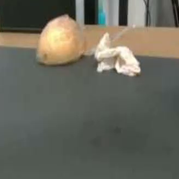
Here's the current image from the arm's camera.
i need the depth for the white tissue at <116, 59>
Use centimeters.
46.8 cm
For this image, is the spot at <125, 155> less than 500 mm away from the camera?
Yes
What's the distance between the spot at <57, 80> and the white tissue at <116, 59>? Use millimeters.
105 mm
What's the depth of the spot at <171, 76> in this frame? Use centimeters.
44.6 cm
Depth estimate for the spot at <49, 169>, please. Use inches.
10.0 in
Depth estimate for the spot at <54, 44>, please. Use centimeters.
48.5 cm
